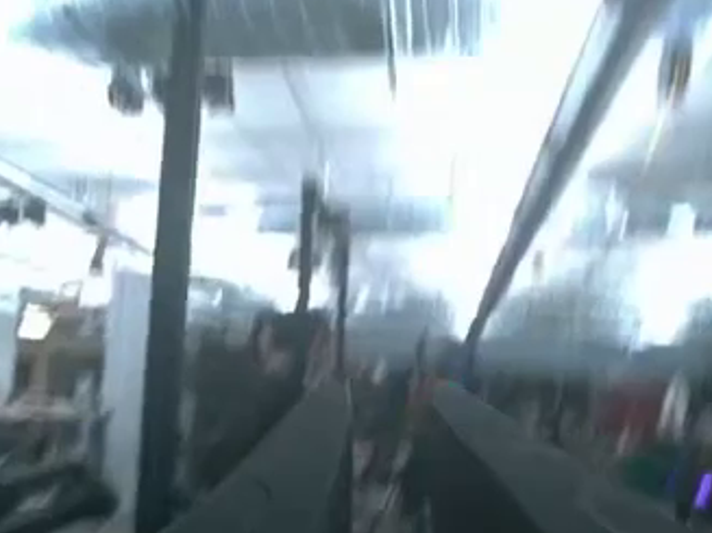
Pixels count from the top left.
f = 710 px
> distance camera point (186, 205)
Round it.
roughly 0.8 m
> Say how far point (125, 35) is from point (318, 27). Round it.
roughly 0.8 m
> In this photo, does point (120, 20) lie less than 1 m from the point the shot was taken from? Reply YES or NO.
NO
